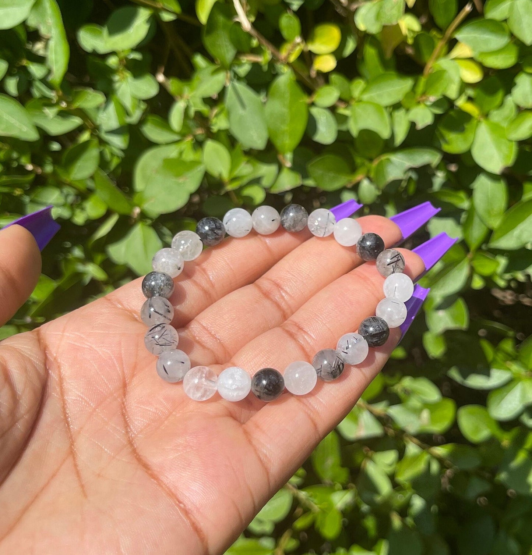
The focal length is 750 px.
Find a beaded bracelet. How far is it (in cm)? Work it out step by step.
Position in the image: (296, 370)
Endpoints: (147, 324), (409, 277)
Apparent size = sqrt((409 - 147)^2 + (324 - 277)^2) = 266 px
Actual size ≈ 6.5 cm
Distance from the camera = focal length * actual size / apparent size = 750 * 6.5 / 266 = 18.3 cm
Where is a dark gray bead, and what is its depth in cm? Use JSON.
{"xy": [267, 384], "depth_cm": 17.2}
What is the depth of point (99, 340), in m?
0.174
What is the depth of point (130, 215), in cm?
18.6
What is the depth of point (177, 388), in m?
0.175
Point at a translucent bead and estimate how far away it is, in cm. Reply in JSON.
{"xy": [200, 383], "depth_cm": 17.4}
